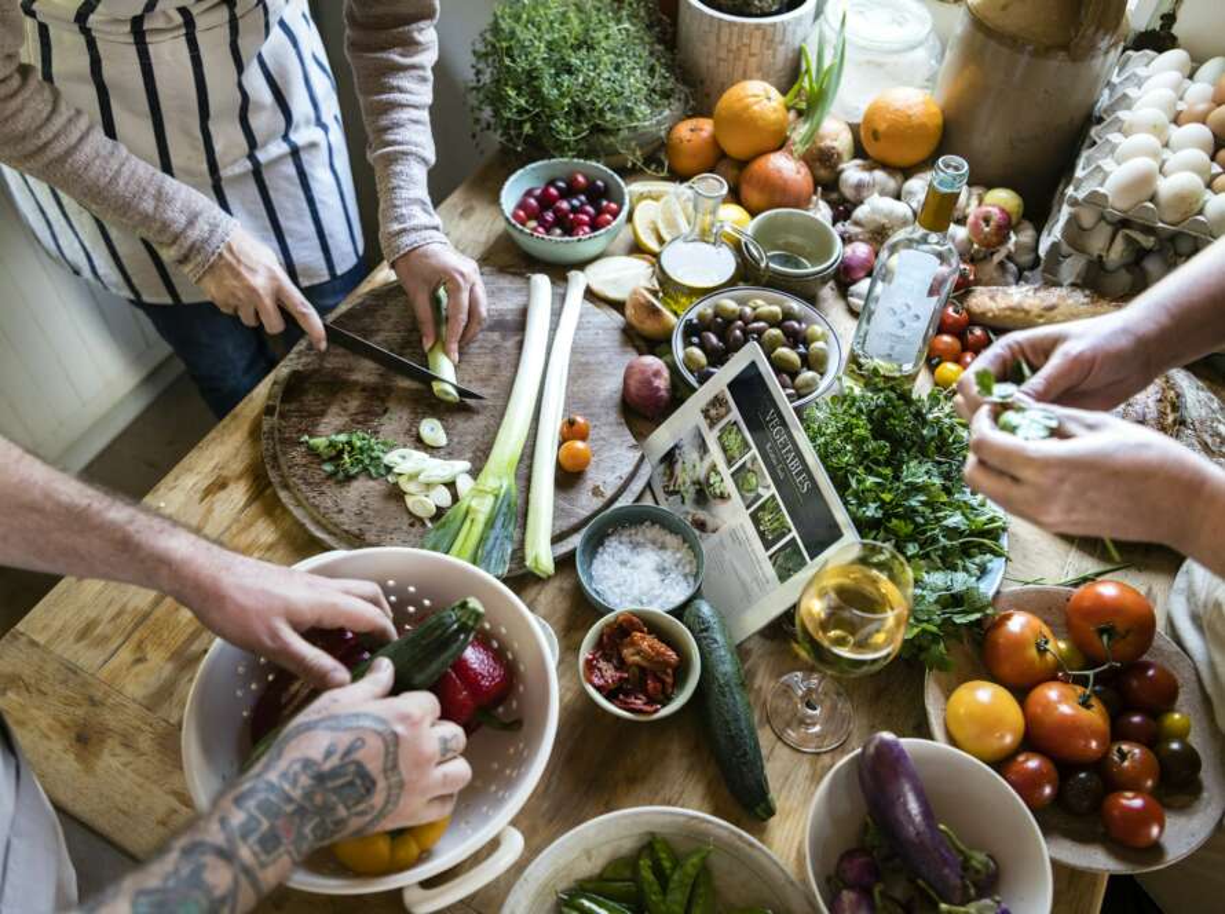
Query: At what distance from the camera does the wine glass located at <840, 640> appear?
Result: 109.6 cm
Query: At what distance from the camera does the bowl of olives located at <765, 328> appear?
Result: 139.3 cm
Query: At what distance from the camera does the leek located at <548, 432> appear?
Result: 137.1 cm
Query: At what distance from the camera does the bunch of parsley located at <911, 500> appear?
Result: 124.3 cm
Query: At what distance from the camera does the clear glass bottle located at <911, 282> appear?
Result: 141.5 cm
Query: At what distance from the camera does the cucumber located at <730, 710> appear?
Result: 114.2 cm
